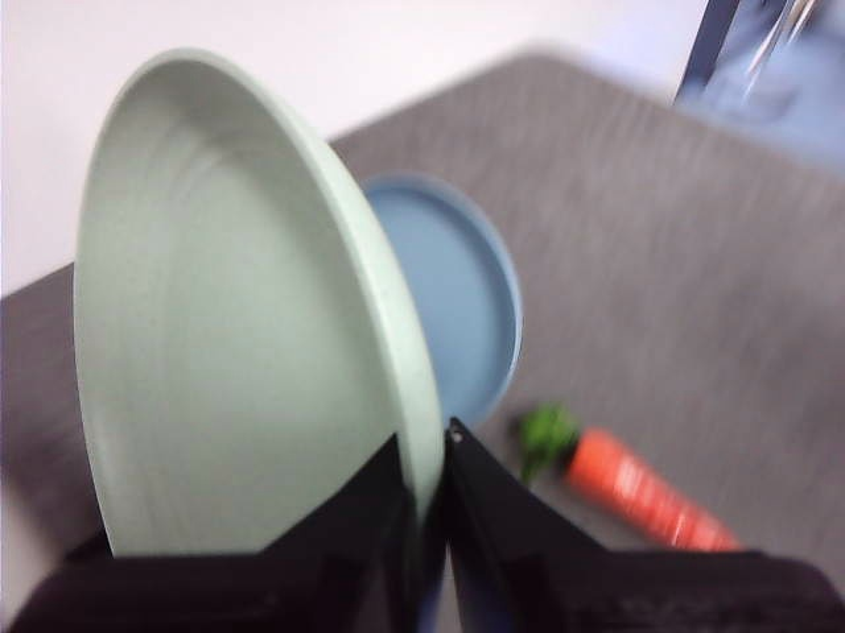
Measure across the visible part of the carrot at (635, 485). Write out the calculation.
True size ≈ 16.7 cm
Edges: (521, 433), (727, 528)
Size in pixels = √((727 − 521)² + (528 − 433)²) = 227 px
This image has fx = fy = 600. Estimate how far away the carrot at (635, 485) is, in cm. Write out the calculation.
Depth = focal length × true size ÷ size in pixels = 600 × 16.7 ÷ 227 = 44.1 cm
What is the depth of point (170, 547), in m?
0.226
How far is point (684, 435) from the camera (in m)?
0.501
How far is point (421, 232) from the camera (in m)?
0.454
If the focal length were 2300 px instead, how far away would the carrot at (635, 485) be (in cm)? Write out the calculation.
Depth = focal length × true size ÷ size in pixels = 2300 × 16.7 ÷ 227 = 169.2 cm
